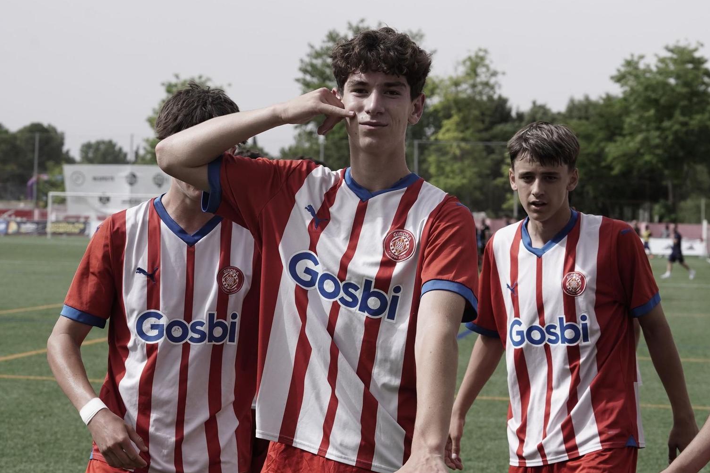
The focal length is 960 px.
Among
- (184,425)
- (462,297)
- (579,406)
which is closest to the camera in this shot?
(462,297)

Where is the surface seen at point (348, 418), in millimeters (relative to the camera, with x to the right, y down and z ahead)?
(-18, 490, 2575)

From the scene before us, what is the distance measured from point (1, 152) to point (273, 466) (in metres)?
58.6

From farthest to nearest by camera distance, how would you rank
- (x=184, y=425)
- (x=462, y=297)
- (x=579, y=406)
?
(x=579, y=406)
(x=184, y=425)
(x=462, y=297)

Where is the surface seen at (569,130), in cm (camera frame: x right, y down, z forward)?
(100, -49, 448)

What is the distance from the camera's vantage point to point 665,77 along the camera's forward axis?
53.4m

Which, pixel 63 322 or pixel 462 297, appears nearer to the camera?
pixel 462 297

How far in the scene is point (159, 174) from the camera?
5613 cm

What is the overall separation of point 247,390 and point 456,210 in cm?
115

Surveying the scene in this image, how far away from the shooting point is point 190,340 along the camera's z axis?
10.7 feet

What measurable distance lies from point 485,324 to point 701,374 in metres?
7.94

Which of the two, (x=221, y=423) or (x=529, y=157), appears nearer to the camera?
(x=221, y=423)

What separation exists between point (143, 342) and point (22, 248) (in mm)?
36914

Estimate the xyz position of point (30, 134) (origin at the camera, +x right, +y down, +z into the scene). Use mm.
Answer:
(-19356, -6068, 56497)

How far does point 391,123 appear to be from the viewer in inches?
101

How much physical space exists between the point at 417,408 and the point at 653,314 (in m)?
2.01

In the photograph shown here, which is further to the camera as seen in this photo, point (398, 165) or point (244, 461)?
point (244, 461)

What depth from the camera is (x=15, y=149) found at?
56.8 metres

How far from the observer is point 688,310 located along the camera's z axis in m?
19.1

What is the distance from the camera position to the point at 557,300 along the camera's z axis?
4.17 metres

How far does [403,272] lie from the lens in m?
2.56

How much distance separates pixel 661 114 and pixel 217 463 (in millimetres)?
53902

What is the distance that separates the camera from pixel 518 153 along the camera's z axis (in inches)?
173
